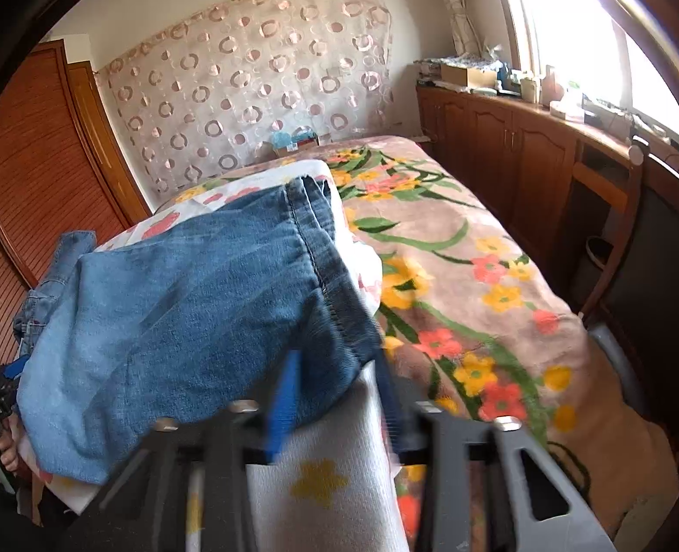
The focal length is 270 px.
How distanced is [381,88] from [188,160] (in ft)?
5.224

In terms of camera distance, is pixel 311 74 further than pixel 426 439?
Yes

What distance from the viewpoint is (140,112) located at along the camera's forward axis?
1489 mm

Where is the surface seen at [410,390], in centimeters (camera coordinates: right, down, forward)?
(2.4, 3.7, 8.4)

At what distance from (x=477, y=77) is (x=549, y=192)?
0.836 meters

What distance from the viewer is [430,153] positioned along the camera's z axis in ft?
5.988

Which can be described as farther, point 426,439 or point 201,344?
point 201,344

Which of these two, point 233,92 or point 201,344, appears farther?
point 233,92

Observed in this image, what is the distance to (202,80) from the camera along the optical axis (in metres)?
1.471

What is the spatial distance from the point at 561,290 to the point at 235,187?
122.5cm

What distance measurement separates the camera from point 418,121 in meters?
1.842

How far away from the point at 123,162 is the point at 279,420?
2.509 meters

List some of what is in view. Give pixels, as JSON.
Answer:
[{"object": "bed", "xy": [467, 262]}]

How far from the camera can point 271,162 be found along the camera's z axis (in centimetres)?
139.6

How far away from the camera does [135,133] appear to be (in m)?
1.597

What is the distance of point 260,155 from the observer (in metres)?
1.931

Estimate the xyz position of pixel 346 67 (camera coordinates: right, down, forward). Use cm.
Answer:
(5.8, -149.3, 155.9)

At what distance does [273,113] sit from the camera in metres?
1.752
